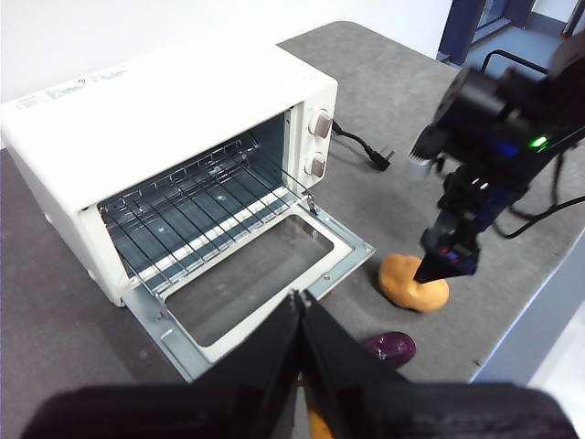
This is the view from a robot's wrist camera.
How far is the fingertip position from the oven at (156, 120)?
40.3 centimetres
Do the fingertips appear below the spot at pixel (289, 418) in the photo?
no
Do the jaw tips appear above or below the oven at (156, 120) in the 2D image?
below
